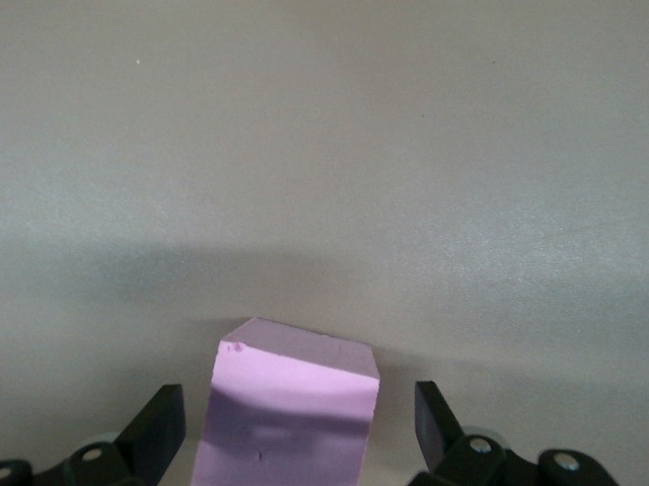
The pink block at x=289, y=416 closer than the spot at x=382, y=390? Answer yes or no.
Yes

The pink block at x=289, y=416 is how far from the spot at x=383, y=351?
Approximately 0.071 metres.

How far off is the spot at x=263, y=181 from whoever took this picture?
About 0.210 metres from the camera.

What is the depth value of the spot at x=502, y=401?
The spot at x=502, y=401 sits about 0.199 metres away.

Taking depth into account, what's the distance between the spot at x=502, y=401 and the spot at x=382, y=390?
That's roughly 0.061 metres.

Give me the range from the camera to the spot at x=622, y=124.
Roughly 0.203 metres from the viewpoint.

